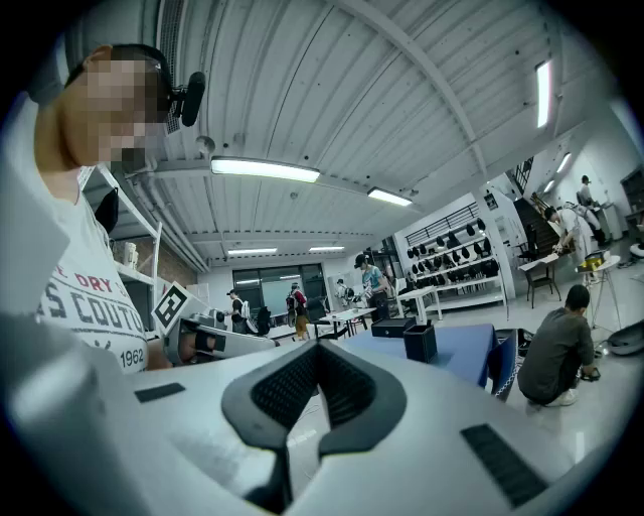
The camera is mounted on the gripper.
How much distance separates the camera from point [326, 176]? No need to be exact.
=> 83 in
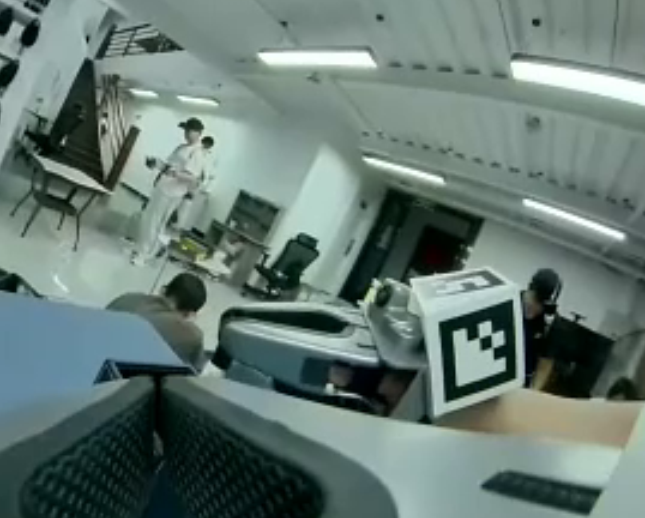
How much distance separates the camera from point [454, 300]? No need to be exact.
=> 9 in
